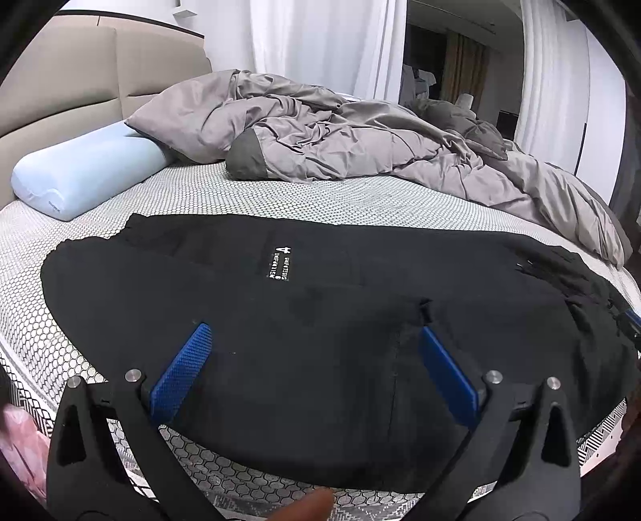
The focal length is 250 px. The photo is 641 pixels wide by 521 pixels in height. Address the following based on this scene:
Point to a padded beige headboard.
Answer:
[80,80]

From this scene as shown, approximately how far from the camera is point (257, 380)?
142 millimetres

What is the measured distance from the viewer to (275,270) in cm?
27.3

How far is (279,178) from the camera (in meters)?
0.594

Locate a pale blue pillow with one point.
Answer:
(84, 168)

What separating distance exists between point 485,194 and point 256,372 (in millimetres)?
790

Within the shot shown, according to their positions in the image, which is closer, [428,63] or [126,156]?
[126,156]

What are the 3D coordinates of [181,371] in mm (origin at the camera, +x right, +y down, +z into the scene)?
(-53, 46, 85)

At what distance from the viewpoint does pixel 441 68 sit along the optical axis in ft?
11.116

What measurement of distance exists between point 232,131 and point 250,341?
67.1cm

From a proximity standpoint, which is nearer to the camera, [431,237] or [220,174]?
[431,237]

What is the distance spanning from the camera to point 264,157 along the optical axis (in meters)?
0.574

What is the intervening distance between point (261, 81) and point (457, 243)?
821mm

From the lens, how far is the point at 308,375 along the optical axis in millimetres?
149

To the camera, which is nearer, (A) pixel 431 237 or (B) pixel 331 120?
(A) pixel 431 237

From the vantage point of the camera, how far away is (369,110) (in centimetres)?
76.2

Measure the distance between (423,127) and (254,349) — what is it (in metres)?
0.851

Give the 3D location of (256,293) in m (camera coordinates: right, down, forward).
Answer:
(-0.046, 0.029, 0.202)

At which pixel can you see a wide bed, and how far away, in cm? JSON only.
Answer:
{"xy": [281, 192], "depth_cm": 52.2}

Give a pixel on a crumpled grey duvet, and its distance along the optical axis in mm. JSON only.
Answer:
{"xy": [341, 136], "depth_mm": 693}

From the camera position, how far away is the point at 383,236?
0.365 m
